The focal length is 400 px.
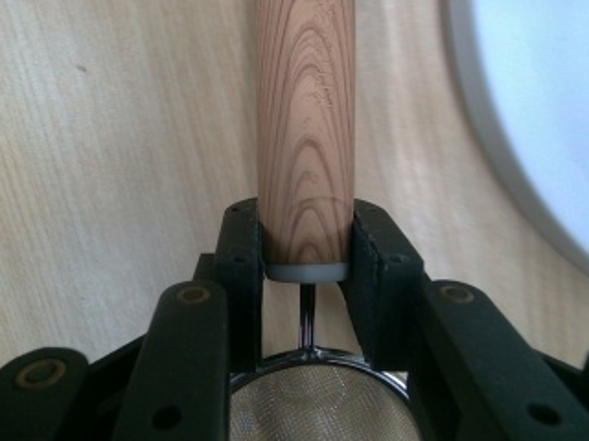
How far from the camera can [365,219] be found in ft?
0.28

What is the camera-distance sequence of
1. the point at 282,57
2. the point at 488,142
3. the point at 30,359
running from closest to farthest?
the point at 30,359
the point at 282,57
the point at 488,142

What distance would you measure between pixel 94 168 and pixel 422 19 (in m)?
0.10

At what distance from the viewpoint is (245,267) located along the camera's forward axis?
0.07m

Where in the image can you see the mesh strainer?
(306,138)

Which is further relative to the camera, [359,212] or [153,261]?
[153,261]

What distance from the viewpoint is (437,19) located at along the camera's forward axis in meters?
0.11

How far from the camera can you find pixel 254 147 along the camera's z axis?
0.11 metres

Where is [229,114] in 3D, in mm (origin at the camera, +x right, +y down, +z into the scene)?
(-18, -29, 109)

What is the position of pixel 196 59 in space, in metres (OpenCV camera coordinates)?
(-0.026, -0.043, 0.106)

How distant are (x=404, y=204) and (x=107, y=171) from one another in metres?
0.08

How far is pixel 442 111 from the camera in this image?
4.30 inches

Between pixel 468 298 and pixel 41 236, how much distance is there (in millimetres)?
113

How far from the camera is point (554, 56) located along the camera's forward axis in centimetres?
9.9

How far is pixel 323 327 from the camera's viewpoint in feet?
0.38

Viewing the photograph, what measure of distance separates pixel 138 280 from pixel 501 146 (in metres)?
0.11

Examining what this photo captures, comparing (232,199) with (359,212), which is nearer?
(359,212)

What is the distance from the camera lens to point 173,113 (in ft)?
0.36
